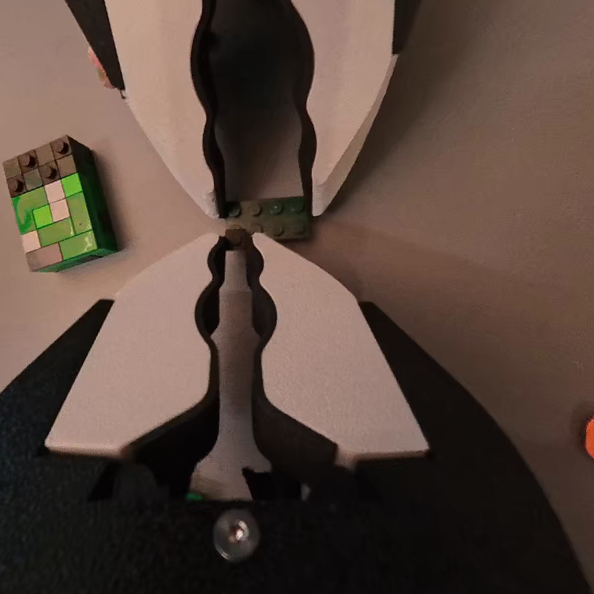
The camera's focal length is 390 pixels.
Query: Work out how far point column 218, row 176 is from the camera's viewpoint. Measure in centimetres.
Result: ~12.4cm.
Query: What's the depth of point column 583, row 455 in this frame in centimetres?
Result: ~15.6cm.
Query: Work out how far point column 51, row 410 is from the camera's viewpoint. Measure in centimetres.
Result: ~6.4cm.
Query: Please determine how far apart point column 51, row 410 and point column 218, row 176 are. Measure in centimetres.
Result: ~8.8cm.
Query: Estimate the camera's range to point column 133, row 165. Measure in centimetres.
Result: ~15.3cm.
